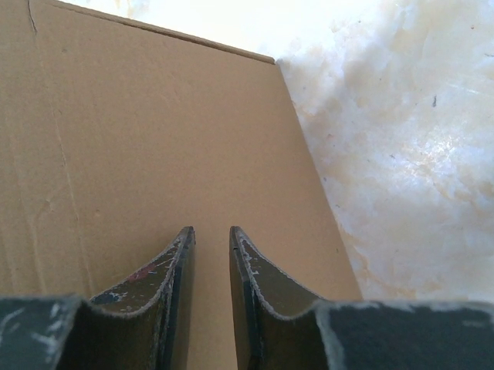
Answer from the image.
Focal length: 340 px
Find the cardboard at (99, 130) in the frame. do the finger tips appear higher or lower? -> Lower.
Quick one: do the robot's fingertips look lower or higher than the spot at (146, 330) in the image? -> Higher.
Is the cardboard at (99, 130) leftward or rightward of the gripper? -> Left.
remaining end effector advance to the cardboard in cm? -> Approximately 3.5 cm.
